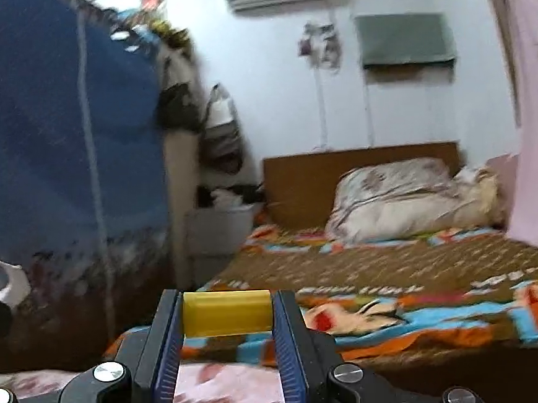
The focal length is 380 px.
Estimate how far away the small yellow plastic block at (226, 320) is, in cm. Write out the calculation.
Physical size ~ 1.4 cm
Edges: (226, 291), (227, 336)
Apparent size = sqrt((227 - 226)**2 + (336 - 291)**2) = 45 px
Distance from the camera = focal length * physical size / apparent size = 380 * 1.4 / 45 = 11.8 cm
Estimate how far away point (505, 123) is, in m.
1.61
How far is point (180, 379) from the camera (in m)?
0.38
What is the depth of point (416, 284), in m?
1.06
